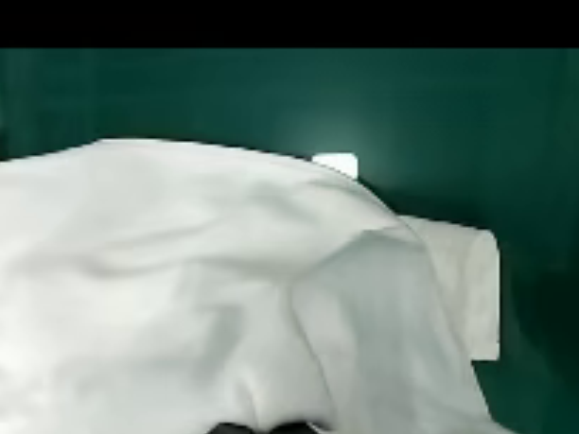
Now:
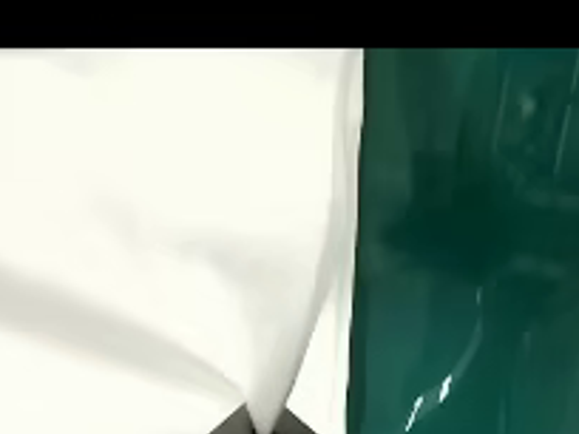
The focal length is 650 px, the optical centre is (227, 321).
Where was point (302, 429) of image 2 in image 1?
on the gripper
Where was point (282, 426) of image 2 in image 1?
on the gripper
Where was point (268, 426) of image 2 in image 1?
on the gripper
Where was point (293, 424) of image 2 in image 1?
on the gripper
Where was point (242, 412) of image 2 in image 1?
on the gripper
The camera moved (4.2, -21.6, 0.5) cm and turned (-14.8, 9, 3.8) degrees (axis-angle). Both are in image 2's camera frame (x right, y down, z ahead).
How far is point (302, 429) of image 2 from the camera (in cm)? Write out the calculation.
Match in image 1: it moves with the camera, so can't triangulate
Depth by eye: about 14.5 cm
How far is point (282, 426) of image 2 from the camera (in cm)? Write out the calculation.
Match in image 1: it moves with the camera, so can't triangulate
Depth by eye: about 14.5 cm
